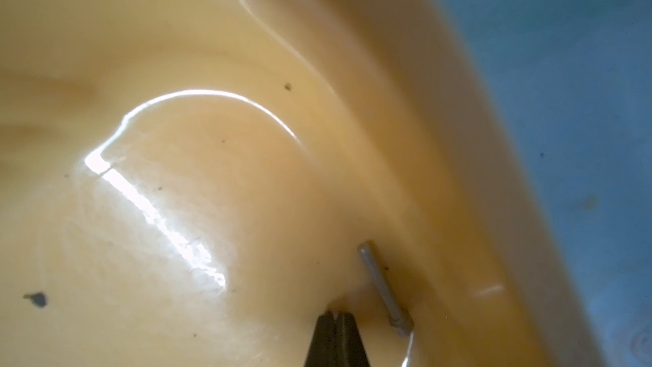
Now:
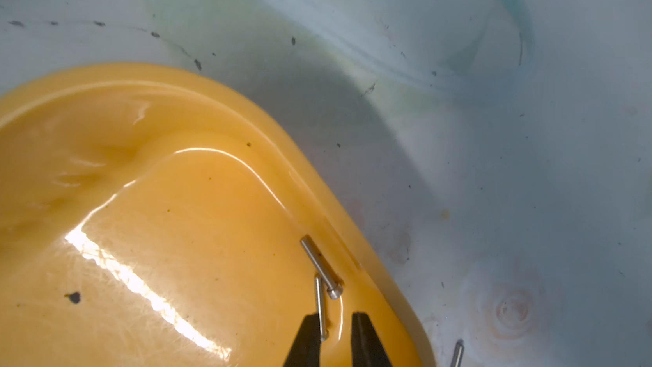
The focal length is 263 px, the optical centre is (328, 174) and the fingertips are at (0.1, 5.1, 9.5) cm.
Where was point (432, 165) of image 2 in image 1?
[580, 120]
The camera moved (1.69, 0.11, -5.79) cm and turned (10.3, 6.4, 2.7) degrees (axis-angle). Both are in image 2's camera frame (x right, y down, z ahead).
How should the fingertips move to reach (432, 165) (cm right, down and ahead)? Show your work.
Same point in image 1: (580, 120)
Lens distortion: small
Corrected for the turn = (580, 120) rotated by (-10.3, -6.4, -2.7) degrees = (523, 161)
Disparity in x = 523 − 432 = 91 px
Pixels from centre = 523 − 328 = 195 px
Depth = (focal length × move right − pixels from centre × move ahead) / disparity = (263 × 1.69 − 195 × (-5.79)) / 91 = (444.47 − (-1129.05)) / 91 = 1573.52 / 91 = 17.3 cm
Right of the camera = (x − centre x) × depth / focal length = (432 − 328) × 17.3 / 263 = 6.8 cm
Down from the camera = (y − centre y) × depth / focal length = (165 − 174) × 17.3 / 263 = -0.6 cm
From the fingertips = (right, down, depth) − fingertips = (6.8, -0.6, 17.3) − (0.1, 5.1, 9.5) = (6.7, -5.7, 7.8) cm
Between the fingers? no
